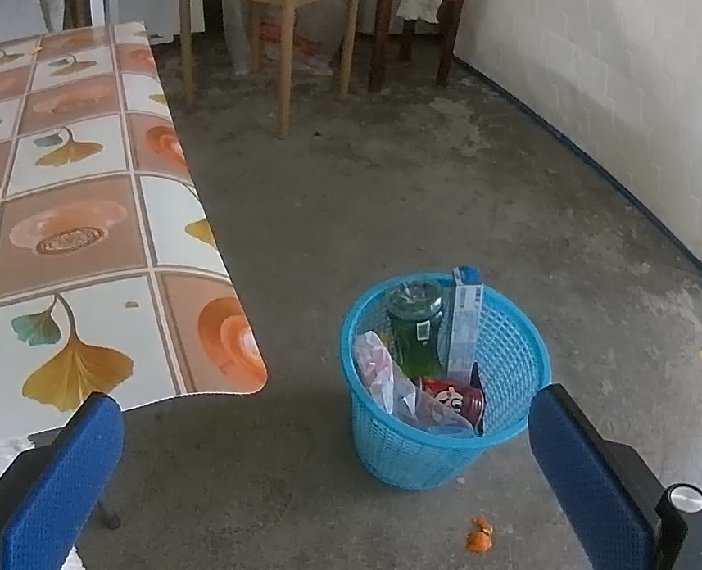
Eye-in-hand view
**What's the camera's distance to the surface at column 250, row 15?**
143.2 cm

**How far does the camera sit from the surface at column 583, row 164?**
136.5 cm

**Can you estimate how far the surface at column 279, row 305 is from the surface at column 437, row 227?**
39.8 cm

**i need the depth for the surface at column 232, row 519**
59.5 cm

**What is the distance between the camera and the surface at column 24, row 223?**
25.7 cm

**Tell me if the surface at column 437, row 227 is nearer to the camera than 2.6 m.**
yes

